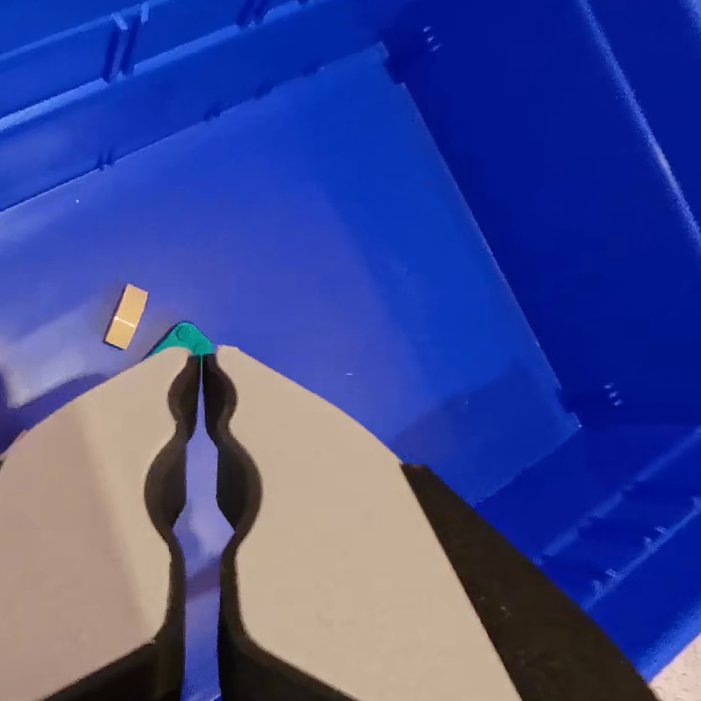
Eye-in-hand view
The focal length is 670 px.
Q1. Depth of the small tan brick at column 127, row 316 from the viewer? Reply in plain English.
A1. Relative to the camera, the small tan brick at column 127, row 316 sits at a depth of 0.222 m.

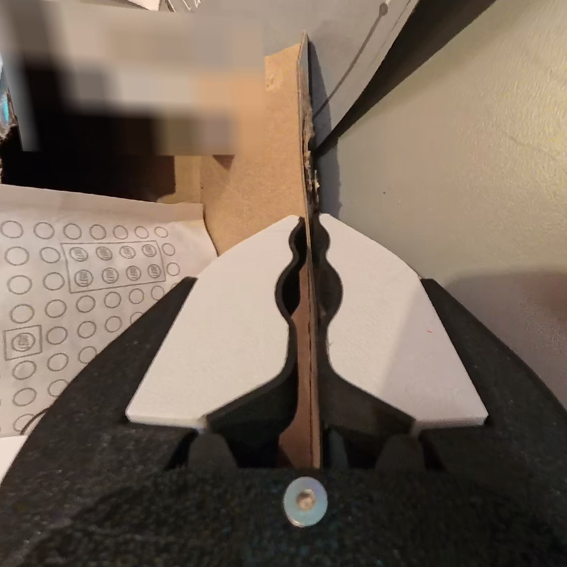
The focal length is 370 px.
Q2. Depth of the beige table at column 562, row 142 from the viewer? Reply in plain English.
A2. Relative to the camera, the beige table at column 562, row 142 sits at a depth of 0.096 m.

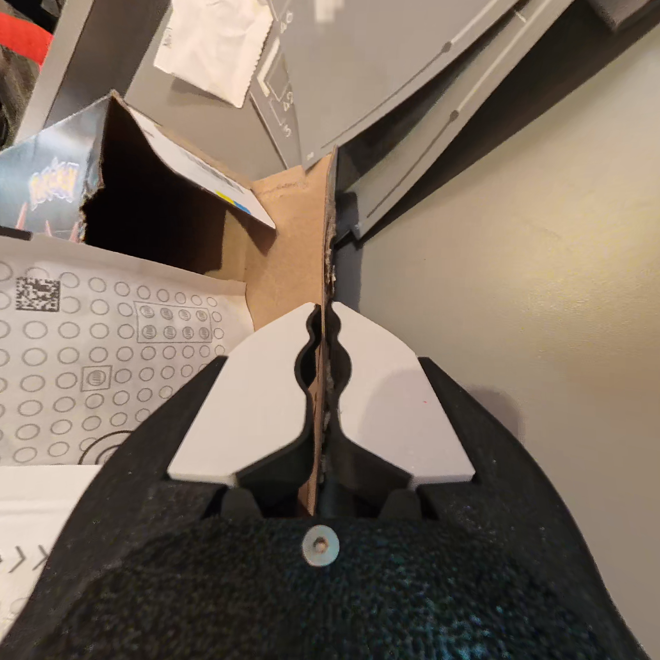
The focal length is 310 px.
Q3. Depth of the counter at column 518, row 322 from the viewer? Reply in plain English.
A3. Relative to the camera, the counter at column 518, row 322 sits at a depth of 0.130 m.

